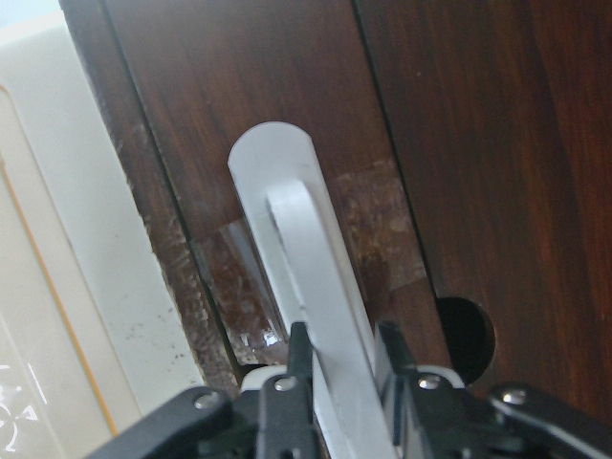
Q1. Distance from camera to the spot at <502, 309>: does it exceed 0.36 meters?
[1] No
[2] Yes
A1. 1

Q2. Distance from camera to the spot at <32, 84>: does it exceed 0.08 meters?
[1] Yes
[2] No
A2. 1

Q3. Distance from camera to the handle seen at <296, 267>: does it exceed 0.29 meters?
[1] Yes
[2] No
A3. 2

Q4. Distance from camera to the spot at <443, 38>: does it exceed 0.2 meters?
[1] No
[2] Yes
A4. 1

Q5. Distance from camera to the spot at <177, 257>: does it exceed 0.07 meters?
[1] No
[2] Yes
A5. 2

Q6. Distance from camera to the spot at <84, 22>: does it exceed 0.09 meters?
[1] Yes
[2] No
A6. 1

